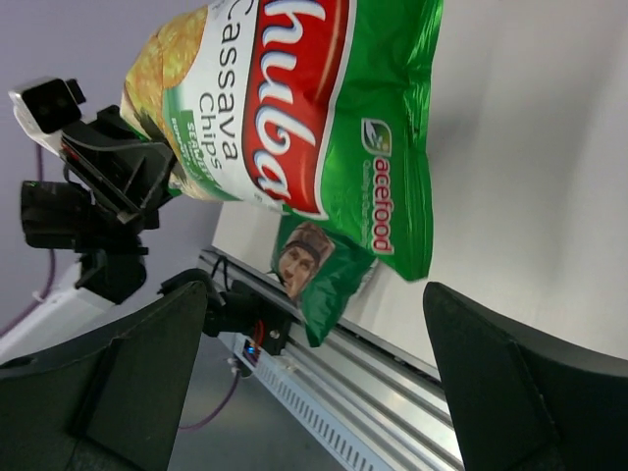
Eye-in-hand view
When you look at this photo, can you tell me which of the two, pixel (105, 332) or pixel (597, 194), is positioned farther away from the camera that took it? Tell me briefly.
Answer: That would be pixel (597, 194).
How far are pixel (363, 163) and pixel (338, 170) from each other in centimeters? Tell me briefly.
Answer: Just about 1.1 centimeters.
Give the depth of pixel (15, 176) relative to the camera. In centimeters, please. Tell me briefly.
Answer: It's roughly 65.1 centimeters from the lens.
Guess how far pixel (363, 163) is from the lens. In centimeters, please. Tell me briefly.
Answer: It's about 16.4 centimeters away.
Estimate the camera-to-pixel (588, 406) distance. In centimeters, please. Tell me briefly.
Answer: Around 6.0 centimeters.
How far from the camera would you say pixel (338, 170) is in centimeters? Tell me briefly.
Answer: 16.6 centimeters from the camera.
